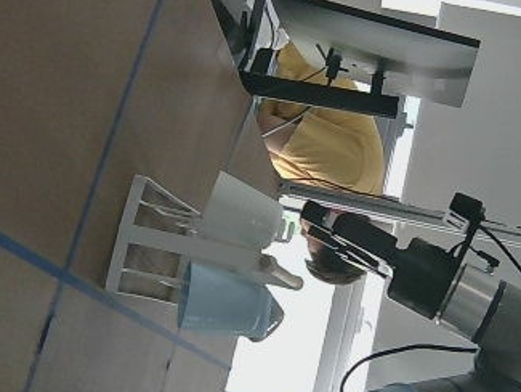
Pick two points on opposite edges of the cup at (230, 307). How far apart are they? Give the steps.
Physical span ≈ 6.7 cm
Edges: (225, 333), (238, 275)
Span in pixels = √((238 − 225)² + (333 − 275)²) = 59 px
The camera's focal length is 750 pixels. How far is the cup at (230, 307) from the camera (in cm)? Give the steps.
Depth = focal length × physical span ÷ span in pixels = 750 × 6.7 ÷ 59 = 85.2 cm
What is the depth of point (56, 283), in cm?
70.9
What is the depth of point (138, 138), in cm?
82.6
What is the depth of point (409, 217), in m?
1.516
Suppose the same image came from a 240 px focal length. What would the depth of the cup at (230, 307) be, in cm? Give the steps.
Depth = focal length × physical span ÷ span in pixels = 240 × 6.7 ÷ 59 = 27.3 cm
